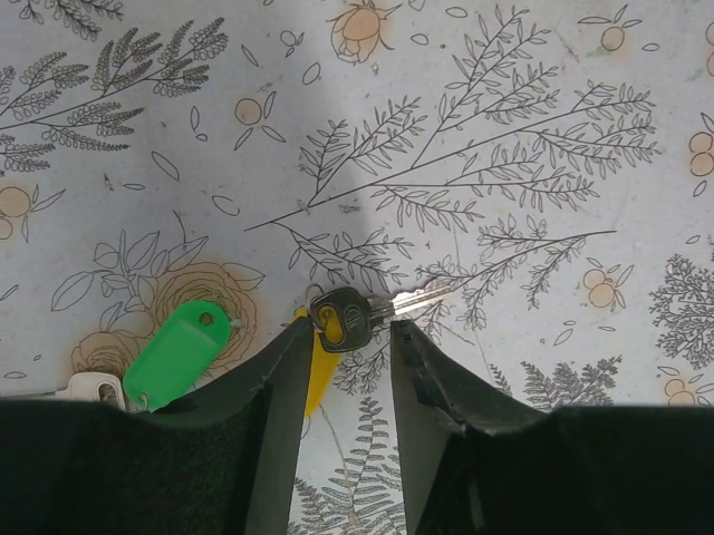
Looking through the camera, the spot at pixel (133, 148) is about 15 cm away.
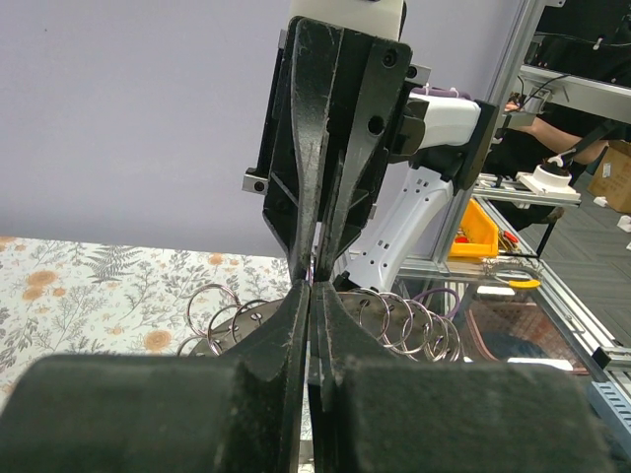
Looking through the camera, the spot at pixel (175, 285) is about 70 cm away.
